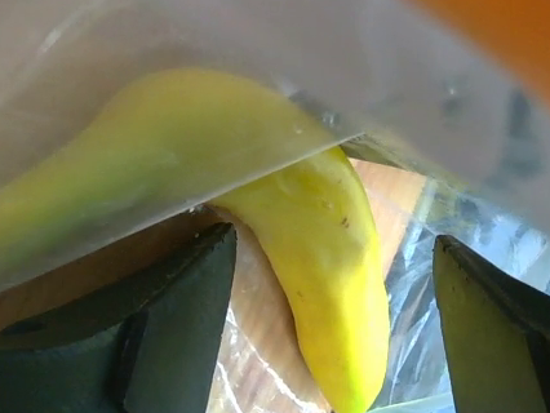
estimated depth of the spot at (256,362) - 17.5 cm
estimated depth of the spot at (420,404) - 31.6 cm
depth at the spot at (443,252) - 12.6 cm
